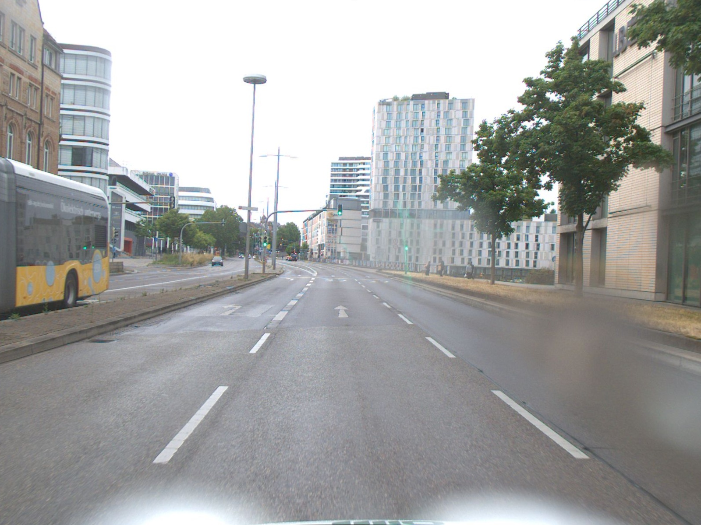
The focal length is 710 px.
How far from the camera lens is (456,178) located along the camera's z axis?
4386cm

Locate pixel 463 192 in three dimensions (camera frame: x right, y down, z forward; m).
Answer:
(7.05, -4.15, 43.95)

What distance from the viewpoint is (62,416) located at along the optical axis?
6.75 meters

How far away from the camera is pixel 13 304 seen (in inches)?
592

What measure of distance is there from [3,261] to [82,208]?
474 centimetres

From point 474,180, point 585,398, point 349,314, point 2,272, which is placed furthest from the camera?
point 474,180

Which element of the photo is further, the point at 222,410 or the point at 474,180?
the point at 474,180

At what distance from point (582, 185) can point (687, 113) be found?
299 inches

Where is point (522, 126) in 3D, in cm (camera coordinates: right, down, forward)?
(722, -546, 2964)

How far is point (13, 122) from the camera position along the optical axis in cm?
4546

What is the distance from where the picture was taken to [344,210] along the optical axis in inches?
2418

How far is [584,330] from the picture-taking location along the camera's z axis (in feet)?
49.1

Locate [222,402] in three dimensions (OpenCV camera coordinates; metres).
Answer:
(-1.38, 1.44, 7.67)

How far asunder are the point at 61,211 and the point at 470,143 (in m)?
30.4

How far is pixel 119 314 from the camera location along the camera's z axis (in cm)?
1592

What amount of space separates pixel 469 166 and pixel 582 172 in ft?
50.9

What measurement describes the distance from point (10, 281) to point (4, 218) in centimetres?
129

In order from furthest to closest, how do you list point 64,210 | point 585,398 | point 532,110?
point 532,110, point 64,210, point 585,398

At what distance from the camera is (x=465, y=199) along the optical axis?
45235 millimetres

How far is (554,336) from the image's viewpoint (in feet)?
49.5

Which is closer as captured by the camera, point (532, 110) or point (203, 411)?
point (203, 411)

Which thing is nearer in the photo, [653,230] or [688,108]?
[688,108]

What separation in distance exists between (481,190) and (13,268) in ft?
115
